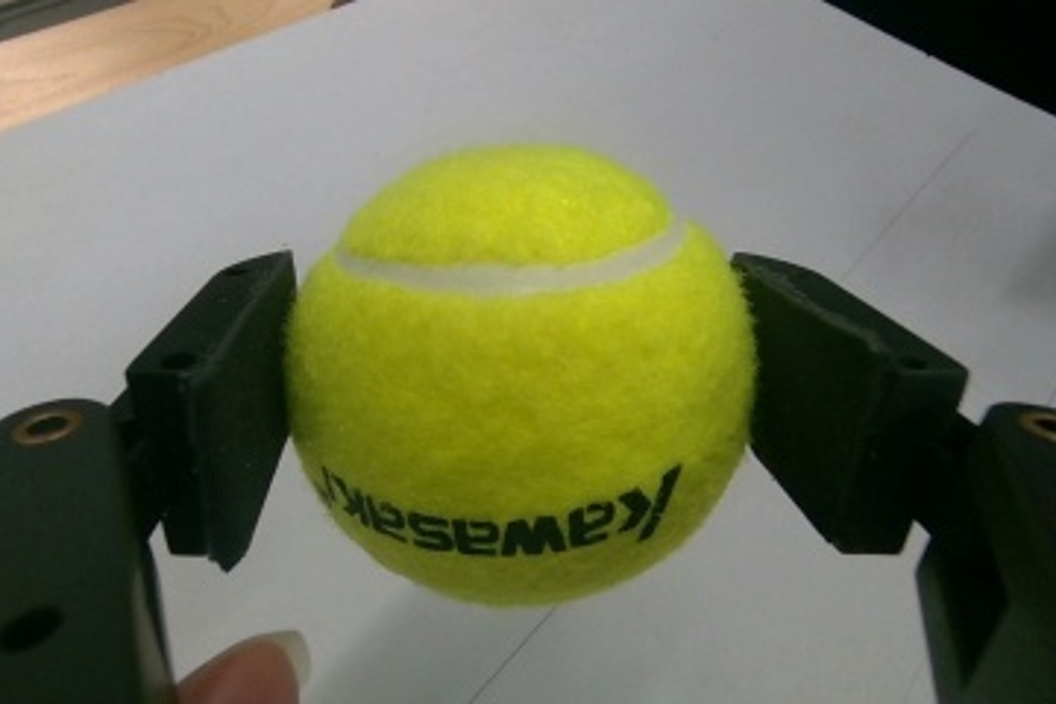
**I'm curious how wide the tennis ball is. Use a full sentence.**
The tennis ball is roughly 6.9 centimeters across.

